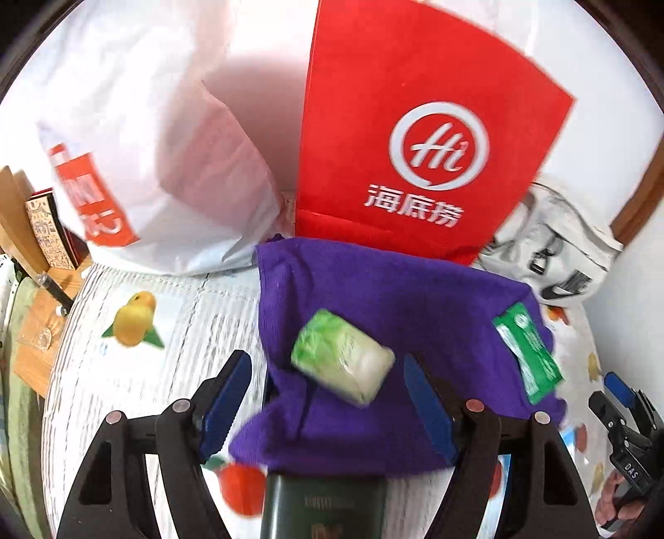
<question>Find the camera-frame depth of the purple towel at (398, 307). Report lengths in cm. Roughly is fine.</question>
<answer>26</answer>
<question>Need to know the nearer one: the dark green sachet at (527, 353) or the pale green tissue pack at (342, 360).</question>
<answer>pale green tissue pack</answer>
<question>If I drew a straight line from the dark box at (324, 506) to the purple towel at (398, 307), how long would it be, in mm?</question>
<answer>202</answer>
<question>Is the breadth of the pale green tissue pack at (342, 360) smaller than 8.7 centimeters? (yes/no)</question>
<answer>yes</answer>
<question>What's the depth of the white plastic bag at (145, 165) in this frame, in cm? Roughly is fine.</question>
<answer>11</answer>
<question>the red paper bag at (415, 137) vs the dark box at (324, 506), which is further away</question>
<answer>red paper bag</answer>
